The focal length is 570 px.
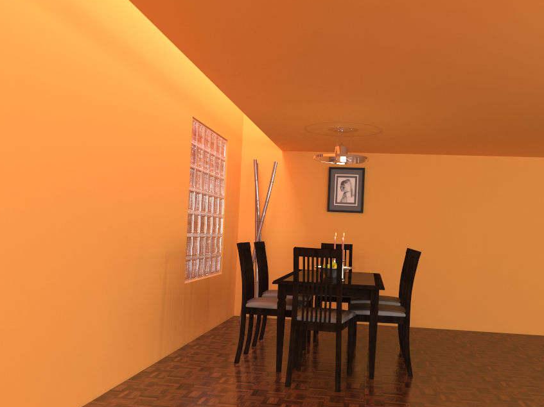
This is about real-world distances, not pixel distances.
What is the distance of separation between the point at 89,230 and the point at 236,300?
10.6 feet

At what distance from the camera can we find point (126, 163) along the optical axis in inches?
125

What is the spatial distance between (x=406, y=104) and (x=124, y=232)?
187 centimetres

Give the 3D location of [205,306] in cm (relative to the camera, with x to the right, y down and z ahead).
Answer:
(-56, 87, 480)

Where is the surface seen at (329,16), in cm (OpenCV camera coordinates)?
(22, -71, 219)

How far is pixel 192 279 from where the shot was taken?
175 inches

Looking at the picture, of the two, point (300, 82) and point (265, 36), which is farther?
point (300, 82)

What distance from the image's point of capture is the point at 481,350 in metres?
4.50

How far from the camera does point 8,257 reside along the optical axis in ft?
7.09

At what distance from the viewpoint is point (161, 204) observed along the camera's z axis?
146 inches

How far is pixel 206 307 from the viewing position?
4.82m

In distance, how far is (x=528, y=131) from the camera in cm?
421

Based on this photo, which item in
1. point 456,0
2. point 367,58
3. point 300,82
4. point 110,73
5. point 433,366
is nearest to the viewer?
point 456,0

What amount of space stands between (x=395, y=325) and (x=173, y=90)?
10.6 ft

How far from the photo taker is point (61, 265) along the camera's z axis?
254 centimetres

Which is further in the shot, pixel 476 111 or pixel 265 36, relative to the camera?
pixel 476 111

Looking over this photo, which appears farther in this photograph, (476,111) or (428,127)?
(428,127)

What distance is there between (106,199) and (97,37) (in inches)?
31.3

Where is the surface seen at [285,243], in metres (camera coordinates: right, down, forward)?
(0.14, 0.41, 5.80)

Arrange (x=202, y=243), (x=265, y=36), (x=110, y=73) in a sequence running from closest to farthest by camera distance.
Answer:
1. (x=265, y=36)
2. (x=110, y=73)
3. (x=202, y=243)

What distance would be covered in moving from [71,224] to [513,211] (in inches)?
170

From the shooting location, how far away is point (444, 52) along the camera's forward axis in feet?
8.28

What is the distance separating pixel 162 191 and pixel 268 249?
7.46ft
